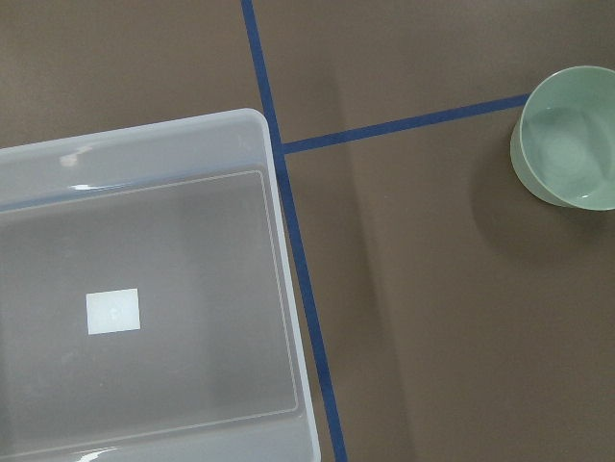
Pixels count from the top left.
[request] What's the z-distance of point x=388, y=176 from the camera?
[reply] about 395 millimetres
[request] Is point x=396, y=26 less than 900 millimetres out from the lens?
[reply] yes
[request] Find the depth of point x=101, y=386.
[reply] about 375 millimetres
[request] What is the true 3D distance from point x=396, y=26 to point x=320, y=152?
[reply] about 138 millimetres
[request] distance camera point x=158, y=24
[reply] about 411 millimetres
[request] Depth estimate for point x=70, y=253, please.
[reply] about 388 millimetres
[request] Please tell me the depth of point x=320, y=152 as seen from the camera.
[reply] about 397 millimetres
